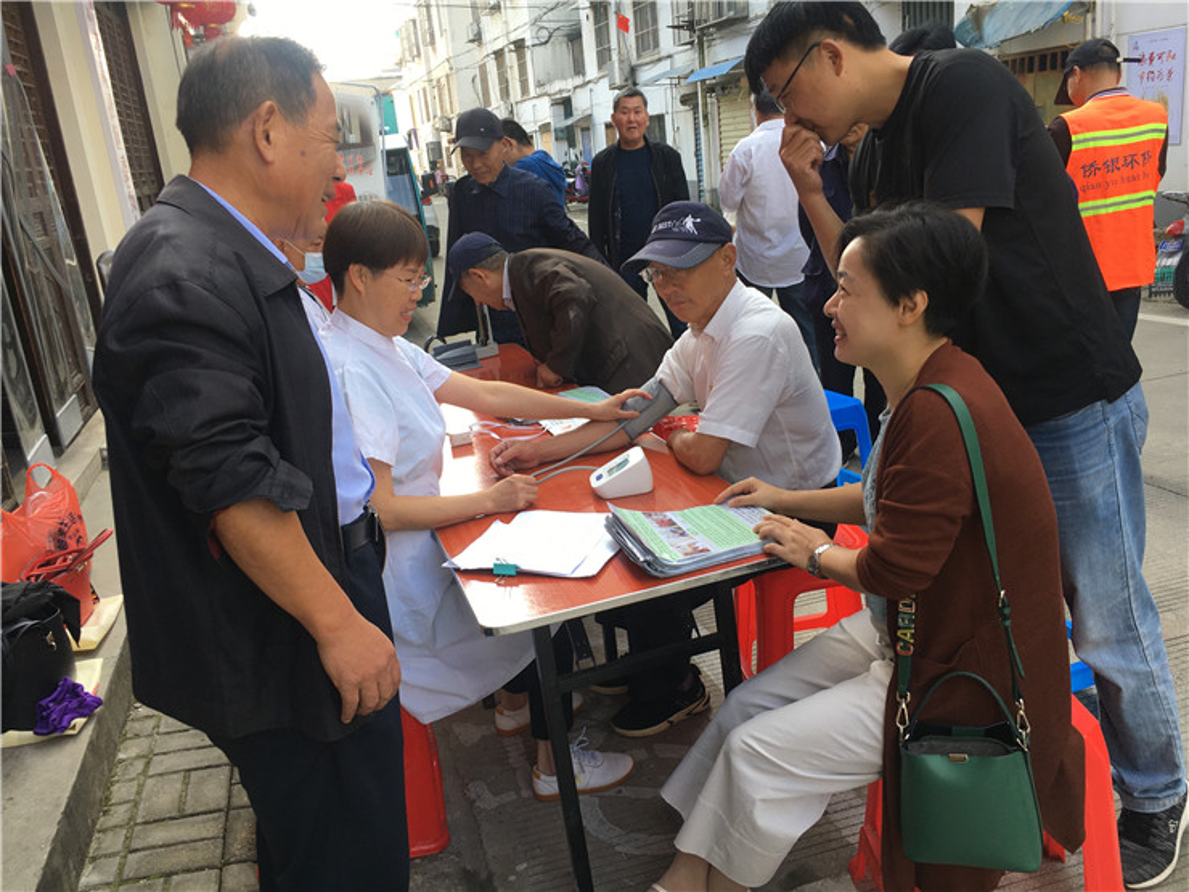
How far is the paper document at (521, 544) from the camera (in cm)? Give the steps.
Edges: (471, 542), (618, 550)
Real span ≈ 32.6 cm
Span in pixels = sqrt((618 - 471)^2 + (550 - 542)^2) = 147 px
Focal length ≈ 860 px
Depth = focal length * real span / span in pixels = 860 * 32.6 / 147 = 190.7 cm
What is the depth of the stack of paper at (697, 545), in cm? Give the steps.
Edges: (606, 518), (770, 513)
Real span ≈ 35.1 cm
Span in pixels = sqrt((770 - 606)^2 + (518 - 513)^2) = 164 px
Depth = focal length * real span / span in pixels = 860 * 35.1 / 164 = 184.1 cm
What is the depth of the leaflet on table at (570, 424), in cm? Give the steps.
Edges: (594, 386), (551, 435)
Real span ≈ 23.1 cm
Span in pixels = sqrt((594 - 551)^2 + (435 - 386)^2) = 65 px
Depth = focal length * real span / span in pixels = 860 * 23.1 / 65 = 305.6 cm
